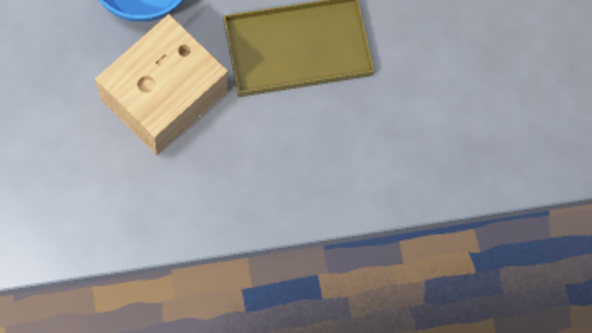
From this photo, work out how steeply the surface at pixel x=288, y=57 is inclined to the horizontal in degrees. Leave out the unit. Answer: 0
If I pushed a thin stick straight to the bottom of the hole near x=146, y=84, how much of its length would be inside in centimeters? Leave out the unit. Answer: 1.0
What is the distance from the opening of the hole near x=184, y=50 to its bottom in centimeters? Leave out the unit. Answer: 1.9
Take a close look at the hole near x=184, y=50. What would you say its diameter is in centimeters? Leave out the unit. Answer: 1.3
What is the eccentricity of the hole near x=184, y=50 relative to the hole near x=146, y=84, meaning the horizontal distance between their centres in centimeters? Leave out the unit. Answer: 5.3
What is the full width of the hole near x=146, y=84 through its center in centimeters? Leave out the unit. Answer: 1.9
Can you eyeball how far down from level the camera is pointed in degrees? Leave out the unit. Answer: 72
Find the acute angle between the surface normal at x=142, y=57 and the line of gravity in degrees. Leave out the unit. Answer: 0
